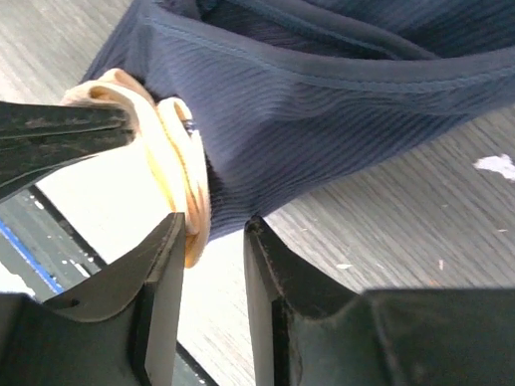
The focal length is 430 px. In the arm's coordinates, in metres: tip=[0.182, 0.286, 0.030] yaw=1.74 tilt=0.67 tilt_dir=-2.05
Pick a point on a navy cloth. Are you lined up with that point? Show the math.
Navy cloth: pixel (336, 38)
Going straight down, the gripper lands at: (212, 222)
Offset right in the image: about 0.034 m
Offset up in the image: about 0.065 m
Image right, in the arm's axes = (cos(yaw), sin(yaw)) = (cos(1.74), sin(1.74)) = (-0.168, 0.986)
Image up, in the arm's axes = (-sin(yaw), cos(yaw)) = (-0.986, -0.168)
Move = offset right * image right + offset up * image up = 0.034 * (-0.168, 0.986) + 0.065 * (-0.986, -0.168) = (-0.070, 0.023) m
Goal = tip + move = (0.182, 0.286) + (-0.070, 0.023) = (0.112, 0.309) m
Length of the move = sqrt((-0.070)^2 + 0.023^2) = 0.074 m
Lined up (within 0.02 m)? 0.074 >= 0.02, so no
